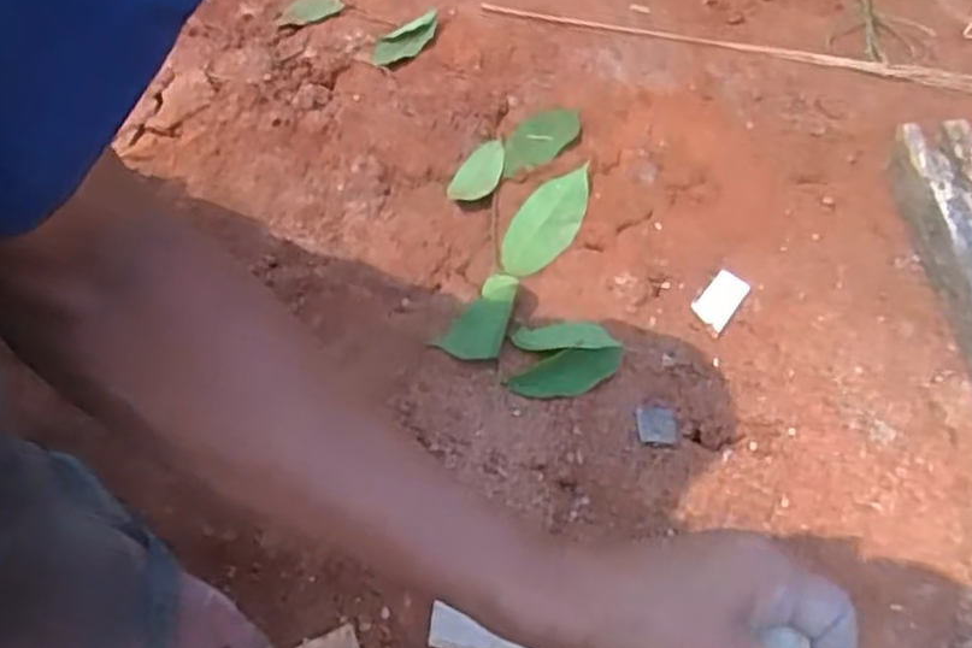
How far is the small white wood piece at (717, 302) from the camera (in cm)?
66.2
